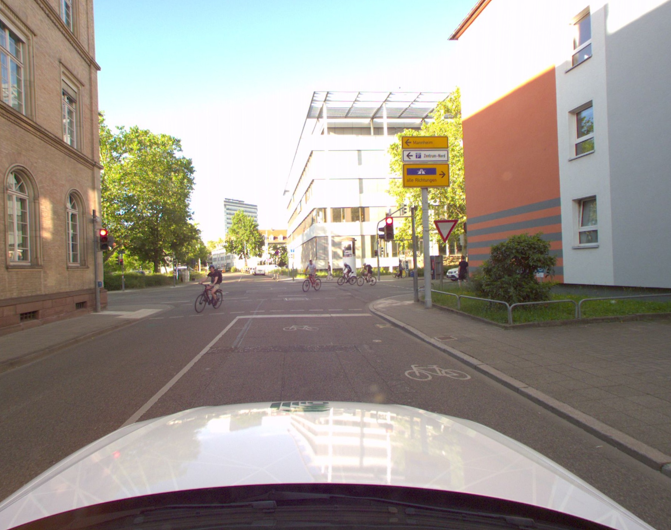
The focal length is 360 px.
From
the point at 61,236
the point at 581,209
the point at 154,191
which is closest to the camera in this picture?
the point at 61,236

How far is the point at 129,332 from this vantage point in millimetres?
9182

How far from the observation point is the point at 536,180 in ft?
45.2

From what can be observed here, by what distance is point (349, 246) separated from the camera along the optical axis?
36.6 m

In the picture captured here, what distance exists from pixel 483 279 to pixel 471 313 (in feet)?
3.42

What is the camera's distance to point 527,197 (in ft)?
46.6

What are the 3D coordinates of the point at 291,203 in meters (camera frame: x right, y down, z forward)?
(-10.04, -13.31, 78.47)

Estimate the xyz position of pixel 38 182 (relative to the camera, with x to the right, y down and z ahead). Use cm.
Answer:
(-902, -248, 988)

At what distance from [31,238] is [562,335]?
1362 centimetres

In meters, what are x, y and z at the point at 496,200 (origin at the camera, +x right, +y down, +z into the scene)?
(6.61, -2.66, 15.87)

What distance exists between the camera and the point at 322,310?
12677 millimetres

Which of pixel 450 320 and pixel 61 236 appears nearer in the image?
pixel 450 320

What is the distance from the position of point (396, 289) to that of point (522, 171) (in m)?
8.99

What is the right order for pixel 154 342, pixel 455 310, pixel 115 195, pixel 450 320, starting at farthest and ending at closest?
pixel 115 195, pixel 455 310, pixel 450 320, pixel 154 342

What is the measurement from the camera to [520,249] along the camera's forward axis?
29.4 ft

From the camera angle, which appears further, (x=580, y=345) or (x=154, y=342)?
(x=154, y=342)

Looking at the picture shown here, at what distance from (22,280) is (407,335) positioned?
10.4 m

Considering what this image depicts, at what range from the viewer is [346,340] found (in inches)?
296

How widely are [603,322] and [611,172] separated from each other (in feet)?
17.4

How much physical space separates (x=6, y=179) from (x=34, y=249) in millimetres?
2178

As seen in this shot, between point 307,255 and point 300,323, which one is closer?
point 300,323

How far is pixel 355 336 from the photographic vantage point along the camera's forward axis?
808 cm

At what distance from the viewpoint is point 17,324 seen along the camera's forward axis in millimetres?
8623
